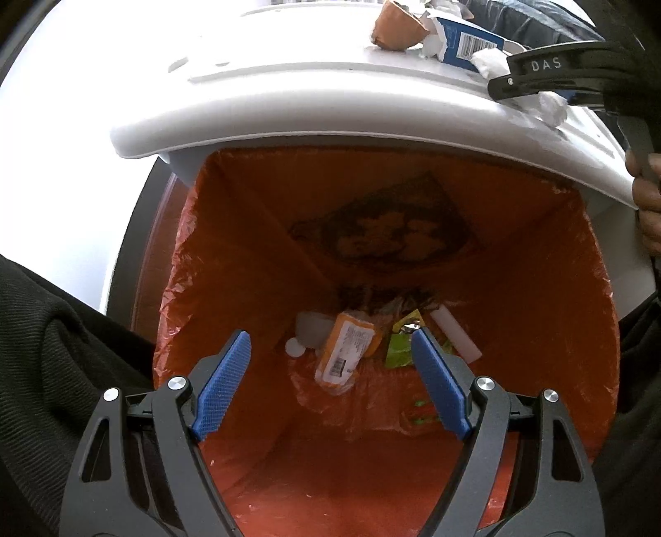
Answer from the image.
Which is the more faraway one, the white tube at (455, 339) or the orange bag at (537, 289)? white tube
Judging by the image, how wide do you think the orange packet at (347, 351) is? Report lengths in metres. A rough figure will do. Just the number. 0.06
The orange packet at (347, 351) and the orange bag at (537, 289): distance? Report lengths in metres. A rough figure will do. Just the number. 0.27
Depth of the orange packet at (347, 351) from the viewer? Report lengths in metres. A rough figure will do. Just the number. 0.36
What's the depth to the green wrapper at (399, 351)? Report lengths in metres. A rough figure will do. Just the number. 0.36
